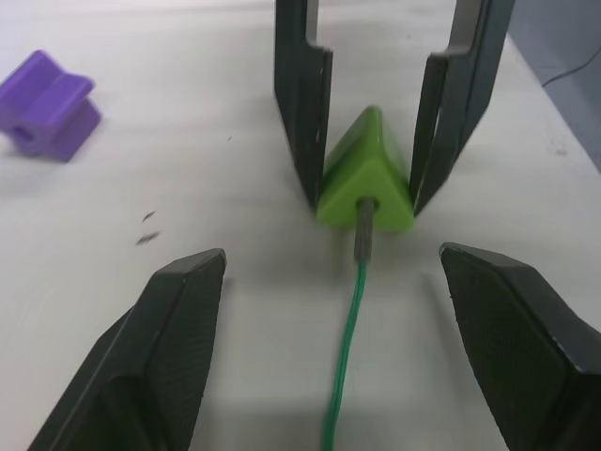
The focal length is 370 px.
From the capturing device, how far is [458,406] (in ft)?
0.296

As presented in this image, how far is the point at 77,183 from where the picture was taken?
0.143 m

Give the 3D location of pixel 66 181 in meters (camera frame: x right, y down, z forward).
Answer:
(-0.092, -0.016, 0.144)

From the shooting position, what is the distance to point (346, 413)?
0.297 feet

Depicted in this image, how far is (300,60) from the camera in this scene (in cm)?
10.2

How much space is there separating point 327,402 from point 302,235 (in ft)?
0.167

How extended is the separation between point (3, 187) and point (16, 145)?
0.018m

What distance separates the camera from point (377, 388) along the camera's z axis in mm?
94

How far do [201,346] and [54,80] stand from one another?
0.418ft

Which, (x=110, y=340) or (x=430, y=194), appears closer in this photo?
(x=110, y=340)

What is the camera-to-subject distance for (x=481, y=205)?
0.415ft

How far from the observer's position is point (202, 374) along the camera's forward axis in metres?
0.082

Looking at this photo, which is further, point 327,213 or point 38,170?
point 38,170

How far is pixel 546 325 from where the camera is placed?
61 mm

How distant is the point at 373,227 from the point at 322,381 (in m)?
0.049

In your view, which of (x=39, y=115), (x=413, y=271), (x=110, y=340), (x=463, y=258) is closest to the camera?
(x=110, y=340)

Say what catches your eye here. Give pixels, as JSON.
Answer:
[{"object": "lace", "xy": [345, 348]}]

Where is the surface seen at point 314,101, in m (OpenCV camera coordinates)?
(0.004, -0.035, 0.105)
